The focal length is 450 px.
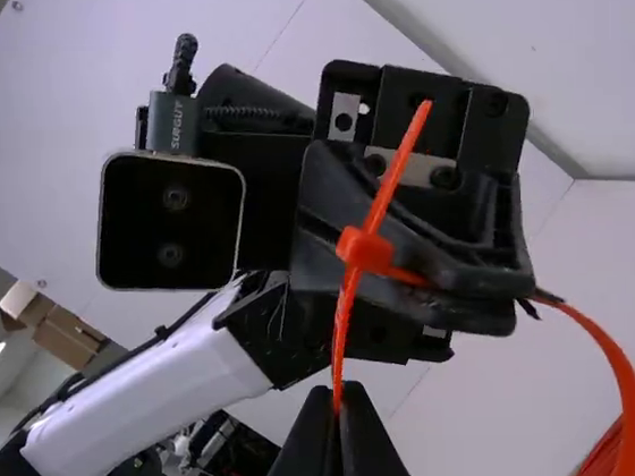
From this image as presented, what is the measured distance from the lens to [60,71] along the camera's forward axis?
0.768 metres

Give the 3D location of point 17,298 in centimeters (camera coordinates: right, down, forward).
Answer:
(-178.1, 36.1, 268.4)

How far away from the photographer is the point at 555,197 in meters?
0.844

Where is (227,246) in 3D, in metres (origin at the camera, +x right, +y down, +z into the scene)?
(-0.029, 0.003, 0.147)

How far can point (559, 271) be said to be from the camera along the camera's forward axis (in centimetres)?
71.4

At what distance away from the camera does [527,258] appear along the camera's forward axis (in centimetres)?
8.4

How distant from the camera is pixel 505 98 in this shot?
137 mm

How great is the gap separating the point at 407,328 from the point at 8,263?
86.8cm

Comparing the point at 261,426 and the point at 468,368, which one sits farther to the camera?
the point at 261,426

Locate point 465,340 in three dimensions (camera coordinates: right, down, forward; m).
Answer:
(0.280, 0.194, 0.826)

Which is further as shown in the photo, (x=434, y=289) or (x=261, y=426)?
(x=261, y=426)

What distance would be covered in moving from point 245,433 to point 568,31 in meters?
1.821

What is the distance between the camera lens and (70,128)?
77.9cm

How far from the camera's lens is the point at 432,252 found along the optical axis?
0.256 feet

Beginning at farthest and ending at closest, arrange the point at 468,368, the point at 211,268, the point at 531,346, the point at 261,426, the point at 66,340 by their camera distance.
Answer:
the point at 66,340 → the point at 261,426 → the point at 468,368 → the point at 531,346 → the point at 211,268

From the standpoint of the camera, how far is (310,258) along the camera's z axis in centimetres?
13.0

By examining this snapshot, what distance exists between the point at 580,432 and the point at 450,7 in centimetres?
62.1

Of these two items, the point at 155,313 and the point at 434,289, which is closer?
the point at 434,289

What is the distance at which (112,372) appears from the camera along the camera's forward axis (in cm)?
30.7

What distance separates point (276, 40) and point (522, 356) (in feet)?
2.162

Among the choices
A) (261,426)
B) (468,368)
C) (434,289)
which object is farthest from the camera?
(261,426)

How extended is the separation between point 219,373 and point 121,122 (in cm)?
65.5

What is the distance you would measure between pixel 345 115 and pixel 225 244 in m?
0.059
